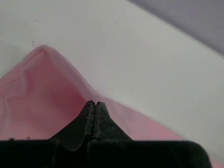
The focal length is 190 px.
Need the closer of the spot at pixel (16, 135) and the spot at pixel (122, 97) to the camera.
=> the spot at pixel (16, 135)
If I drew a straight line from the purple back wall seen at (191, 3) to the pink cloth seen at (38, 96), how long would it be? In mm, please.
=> about 263 mm
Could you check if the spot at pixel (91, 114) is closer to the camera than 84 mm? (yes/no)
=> no
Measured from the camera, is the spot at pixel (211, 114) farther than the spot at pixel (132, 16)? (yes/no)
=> yes
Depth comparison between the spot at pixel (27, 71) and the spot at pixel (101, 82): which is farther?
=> the spot at pixel (101, 82)
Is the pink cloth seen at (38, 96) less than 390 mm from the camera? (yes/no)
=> yes
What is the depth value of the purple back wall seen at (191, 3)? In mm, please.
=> about 293 mm
